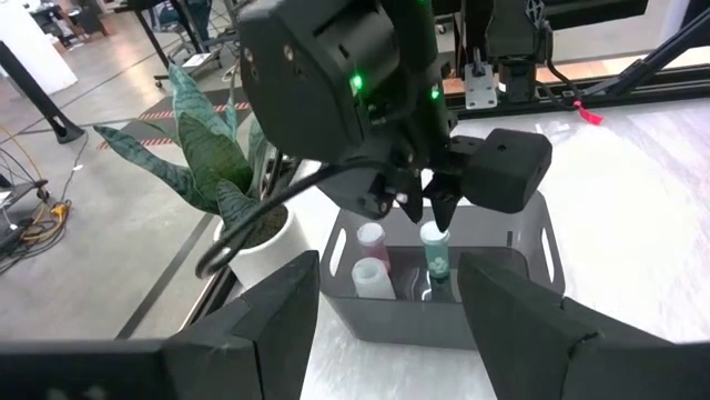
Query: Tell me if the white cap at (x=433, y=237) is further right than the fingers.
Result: yep
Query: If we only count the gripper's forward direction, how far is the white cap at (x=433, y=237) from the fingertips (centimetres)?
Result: 21.8
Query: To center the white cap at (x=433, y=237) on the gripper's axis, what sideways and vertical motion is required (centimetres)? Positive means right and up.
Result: (6.1, -9.3)
